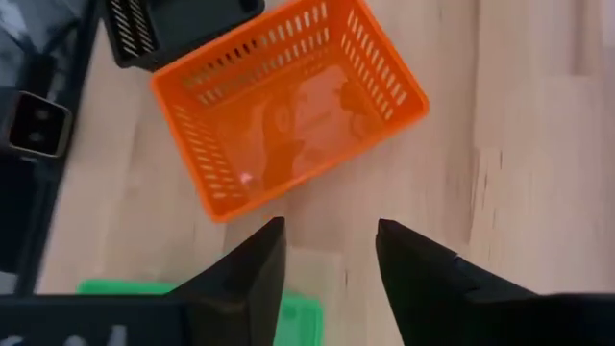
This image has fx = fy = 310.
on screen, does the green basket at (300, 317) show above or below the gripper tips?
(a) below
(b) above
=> a
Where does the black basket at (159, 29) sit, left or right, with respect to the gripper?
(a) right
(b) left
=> b
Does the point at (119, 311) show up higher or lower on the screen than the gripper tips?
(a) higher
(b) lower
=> b
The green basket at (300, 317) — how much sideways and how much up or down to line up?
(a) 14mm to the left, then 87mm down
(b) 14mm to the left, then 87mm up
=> a
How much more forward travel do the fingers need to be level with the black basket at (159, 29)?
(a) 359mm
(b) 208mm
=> b
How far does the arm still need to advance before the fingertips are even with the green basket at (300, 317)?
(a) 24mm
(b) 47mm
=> b
